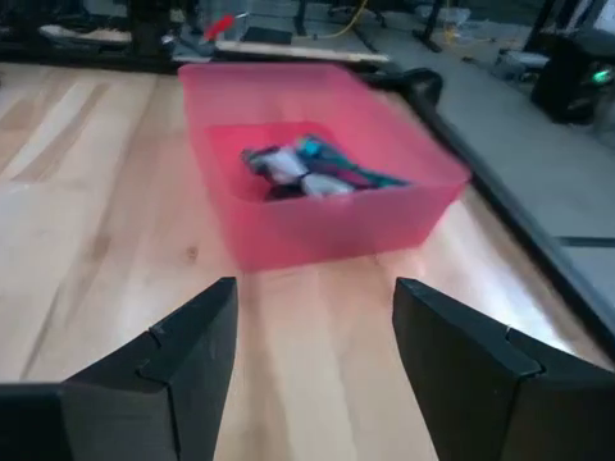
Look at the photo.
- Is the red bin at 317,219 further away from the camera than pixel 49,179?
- No
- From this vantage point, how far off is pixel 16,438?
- 3.4 cm
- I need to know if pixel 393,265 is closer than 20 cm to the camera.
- No
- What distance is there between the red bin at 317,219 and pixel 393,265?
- 8.6 cm
